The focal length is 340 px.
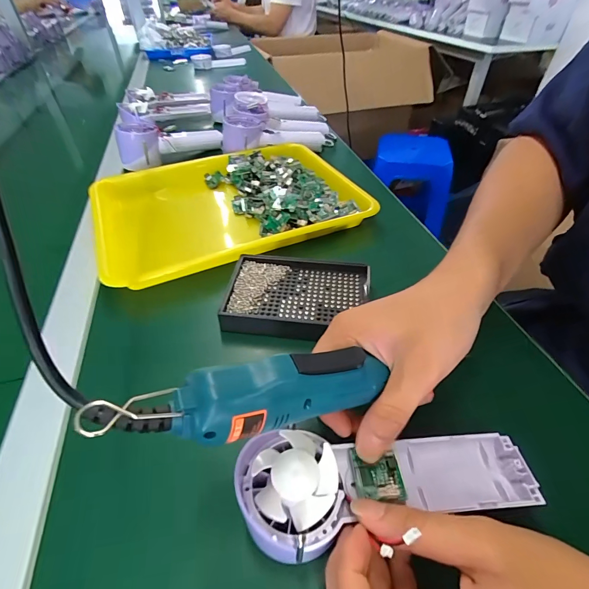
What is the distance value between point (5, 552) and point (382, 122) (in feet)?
5.190

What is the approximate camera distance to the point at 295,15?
64.77 inches

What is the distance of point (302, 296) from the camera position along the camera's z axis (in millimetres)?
333

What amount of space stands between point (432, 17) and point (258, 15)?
2.543ft

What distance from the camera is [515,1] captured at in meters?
1.175

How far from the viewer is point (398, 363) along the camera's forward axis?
0.199m

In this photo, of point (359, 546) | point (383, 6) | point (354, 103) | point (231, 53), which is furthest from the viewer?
point (383, 6)

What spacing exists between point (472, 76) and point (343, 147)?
1127mm

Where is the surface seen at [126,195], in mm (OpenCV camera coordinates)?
(-243, -142, 485)

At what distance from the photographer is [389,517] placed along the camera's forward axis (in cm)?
17.0

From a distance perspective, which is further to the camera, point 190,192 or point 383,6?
point 383,6

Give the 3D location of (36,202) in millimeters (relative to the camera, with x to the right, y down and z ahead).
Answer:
(-957, -340, 1245)

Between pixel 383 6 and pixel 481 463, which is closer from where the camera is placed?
pixel 481 463

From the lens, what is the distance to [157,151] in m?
0.532

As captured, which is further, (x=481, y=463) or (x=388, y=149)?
(x=388, y=149)

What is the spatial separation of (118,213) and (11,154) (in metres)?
0.939

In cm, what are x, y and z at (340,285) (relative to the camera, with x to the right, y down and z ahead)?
(4.7, -0.9, 34.2)

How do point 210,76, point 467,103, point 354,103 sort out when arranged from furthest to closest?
point 467,103
point 354,103
point 210,76

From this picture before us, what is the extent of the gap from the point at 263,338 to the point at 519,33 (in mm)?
1547

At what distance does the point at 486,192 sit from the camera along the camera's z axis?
0.946 feet

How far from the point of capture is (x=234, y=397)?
0.152 meters

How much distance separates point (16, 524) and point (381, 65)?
1.513 m

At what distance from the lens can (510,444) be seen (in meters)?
0.220
